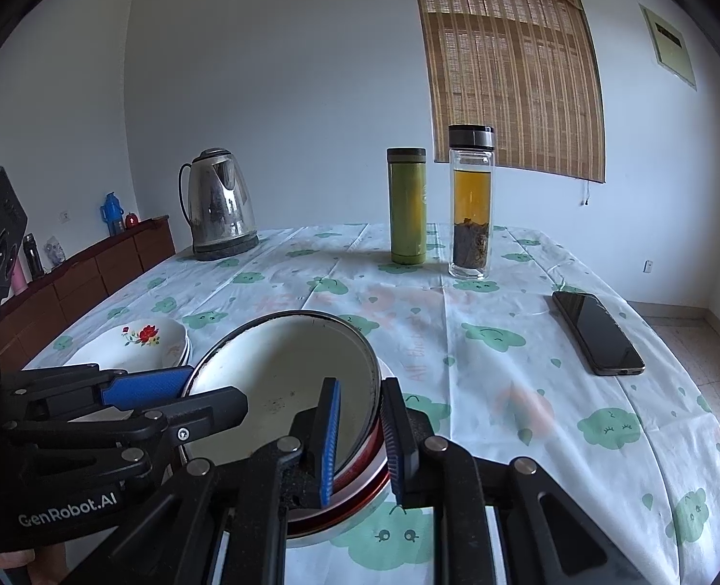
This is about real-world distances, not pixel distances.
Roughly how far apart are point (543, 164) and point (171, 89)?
269.1 cm

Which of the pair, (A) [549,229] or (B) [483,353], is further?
(A) [549,229]

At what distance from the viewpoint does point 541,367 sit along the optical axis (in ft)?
0.747

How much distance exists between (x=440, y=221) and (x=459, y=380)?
5.352 feet

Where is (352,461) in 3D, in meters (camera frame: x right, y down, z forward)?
(-0.003, 0.062, 0.097)

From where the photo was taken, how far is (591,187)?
1.370m

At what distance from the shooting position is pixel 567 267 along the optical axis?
16.89 inches

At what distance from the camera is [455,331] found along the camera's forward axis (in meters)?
0.284

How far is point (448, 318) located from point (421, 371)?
8.5cm

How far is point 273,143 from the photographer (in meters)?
1.670

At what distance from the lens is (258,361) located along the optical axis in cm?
16.3

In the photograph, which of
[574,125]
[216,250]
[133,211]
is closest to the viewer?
[216,250]

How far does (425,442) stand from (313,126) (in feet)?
6.120

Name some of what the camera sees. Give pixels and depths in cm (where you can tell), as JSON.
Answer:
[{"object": "red-lined bowl", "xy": [365, 475], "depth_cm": 9.7}, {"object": "glass tea bottle", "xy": [471, 205]}, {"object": "phone", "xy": [596, 333], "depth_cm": 24.9}, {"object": "wooden sideboard", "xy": [87, 277]}, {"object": "white enamel bowl", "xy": [285, 378], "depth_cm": 16.0}, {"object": "steel kettle", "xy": [220, 200], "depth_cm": 56.5}]

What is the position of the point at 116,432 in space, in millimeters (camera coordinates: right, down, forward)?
(-75, 41, 60)

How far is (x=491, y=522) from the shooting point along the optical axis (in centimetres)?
10.4

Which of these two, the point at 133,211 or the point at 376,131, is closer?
the point at 376,131

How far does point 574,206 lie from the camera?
146.1cm
